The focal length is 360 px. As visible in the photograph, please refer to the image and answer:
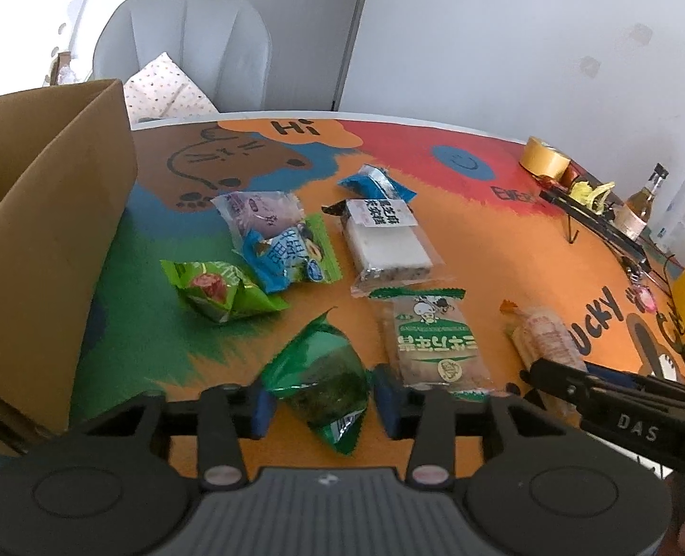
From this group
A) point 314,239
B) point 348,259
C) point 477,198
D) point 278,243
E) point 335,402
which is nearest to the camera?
point 335,402

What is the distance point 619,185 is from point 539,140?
412mm

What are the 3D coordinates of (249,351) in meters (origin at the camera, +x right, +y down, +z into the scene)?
(-0.048, 0.038, 0.178)

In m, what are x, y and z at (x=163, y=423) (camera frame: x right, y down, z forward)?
(-0.046, 0.038, 0.078)

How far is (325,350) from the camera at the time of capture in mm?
133

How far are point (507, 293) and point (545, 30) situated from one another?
100.4 centimetres

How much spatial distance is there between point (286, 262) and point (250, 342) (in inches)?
1.95

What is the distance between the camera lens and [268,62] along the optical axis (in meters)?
0.790

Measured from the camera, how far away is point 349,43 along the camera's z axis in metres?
1.661

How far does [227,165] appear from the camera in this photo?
30.4 centimetres

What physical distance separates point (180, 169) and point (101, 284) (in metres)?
0.146

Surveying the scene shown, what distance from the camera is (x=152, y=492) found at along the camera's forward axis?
0.157 feet

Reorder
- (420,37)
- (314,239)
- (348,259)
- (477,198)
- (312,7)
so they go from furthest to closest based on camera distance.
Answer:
(312,7) → (420,37) → (477,198) → (348,259) → (314,239)

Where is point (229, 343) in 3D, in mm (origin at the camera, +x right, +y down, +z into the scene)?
(-60, 35, 179)

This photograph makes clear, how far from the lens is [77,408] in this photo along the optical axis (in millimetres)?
127

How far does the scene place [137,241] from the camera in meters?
0.214

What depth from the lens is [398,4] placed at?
1272 mm

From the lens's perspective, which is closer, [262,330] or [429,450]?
[429,450]

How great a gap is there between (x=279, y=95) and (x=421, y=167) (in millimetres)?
1707

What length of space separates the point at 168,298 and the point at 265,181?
14.8cm

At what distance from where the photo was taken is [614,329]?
27.1cm

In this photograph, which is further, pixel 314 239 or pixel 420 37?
pixel 420 37

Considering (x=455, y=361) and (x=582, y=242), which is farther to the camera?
(x=582, y=242)
